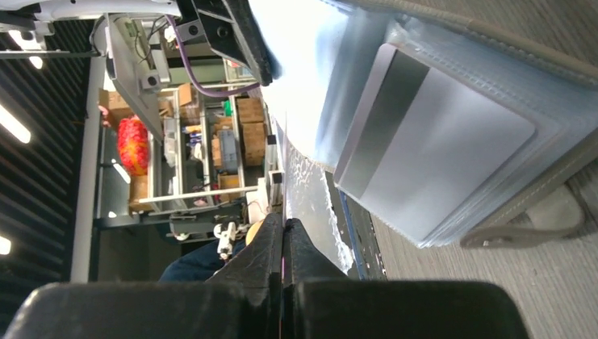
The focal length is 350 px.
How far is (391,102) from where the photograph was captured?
125 mm

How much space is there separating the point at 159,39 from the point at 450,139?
0.98 metres

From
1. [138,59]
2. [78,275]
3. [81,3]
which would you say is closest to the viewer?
[81,3]

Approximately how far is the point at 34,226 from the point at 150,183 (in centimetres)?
116.0

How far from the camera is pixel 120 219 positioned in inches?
157.64

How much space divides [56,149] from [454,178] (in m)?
4.45

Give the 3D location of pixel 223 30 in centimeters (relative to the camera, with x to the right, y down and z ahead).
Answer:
(-4.5, -8.3, 21.1)

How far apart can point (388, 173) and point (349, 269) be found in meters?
0.28

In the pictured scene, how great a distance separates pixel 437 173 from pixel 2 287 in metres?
3.87

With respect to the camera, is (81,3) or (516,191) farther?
(81,3)

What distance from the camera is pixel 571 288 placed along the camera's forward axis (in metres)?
0.13

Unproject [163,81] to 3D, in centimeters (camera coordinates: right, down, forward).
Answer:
(-39.6, -25.7, 101.8)

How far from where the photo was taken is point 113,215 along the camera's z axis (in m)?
4.06

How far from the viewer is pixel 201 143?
13.416 feet

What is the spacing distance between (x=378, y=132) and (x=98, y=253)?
4683 mm

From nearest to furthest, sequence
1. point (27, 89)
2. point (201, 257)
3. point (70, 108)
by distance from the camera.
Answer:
point (201, 257) < point (27, 89) < point (70, 108)

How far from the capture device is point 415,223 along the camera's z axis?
0.498 feet

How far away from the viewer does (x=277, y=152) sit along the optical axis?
3.163 feet

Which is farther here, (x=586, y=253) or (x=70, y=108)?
(x=70, y=108)

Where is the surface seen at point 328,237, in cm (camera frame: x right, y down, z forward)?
(4.1, 9.5, 48.4)

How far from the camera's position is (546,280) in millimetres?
143

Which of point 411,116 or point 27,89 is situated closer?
point 411,116

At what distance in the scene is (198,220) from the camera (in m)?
1.17
